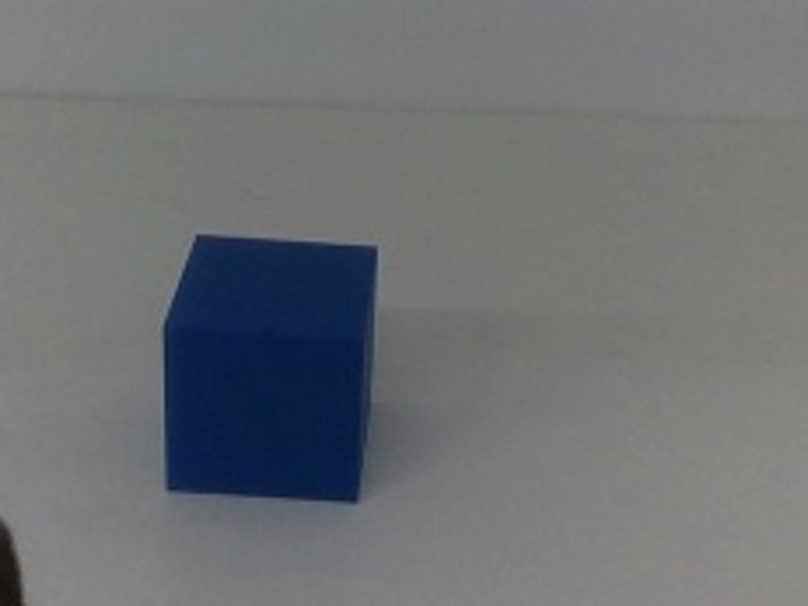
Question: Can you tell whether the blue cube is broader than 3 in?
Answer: no

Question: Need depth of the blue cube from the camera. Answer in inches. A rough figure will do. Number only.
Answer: 16

